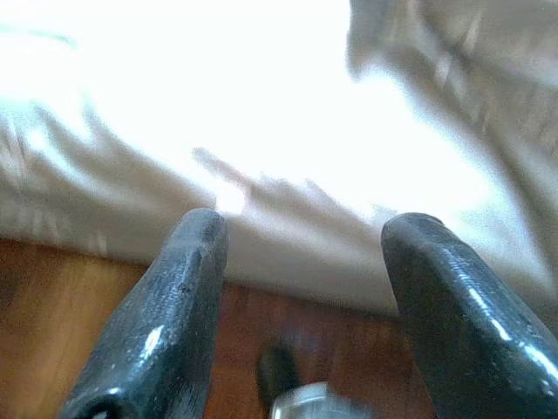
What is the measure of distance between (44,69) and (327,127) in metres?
0.252

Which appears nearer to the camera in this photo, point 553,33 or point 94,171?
point 553,33

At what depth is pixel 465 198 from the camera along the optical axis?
0.278 m

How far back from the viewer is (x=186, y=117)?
0.970ft

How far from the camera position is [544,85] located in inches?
9.97

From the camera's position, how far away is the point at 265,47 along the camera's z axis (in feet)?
1.046

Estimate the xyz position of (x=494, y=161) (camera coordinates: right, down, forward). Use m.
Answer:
(0.178, -0.037, 0.284)

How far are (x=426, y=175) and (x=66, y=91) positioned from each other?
31.1 cm

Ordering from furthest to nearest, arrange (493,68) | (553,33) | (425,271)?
(493,68), (553,33), (425,271)

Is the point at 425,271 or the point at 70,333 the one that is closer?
the point at 425,271

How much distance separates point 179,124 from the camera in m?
0.294

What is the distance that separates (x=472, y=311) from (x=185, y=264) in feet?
0.173

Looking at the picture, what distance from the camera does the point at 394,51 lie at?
12.57 inches

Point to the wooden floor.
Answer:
[53,314]

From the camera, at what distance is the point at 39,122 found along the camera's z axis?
301mm

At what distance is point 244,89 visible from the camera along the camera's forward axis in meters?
0.305

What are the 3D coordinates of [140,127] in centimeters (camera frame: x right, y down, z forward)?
(-11.3, -6.6, 29.4)

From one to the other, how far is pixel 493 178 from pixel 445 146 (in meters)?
0.045
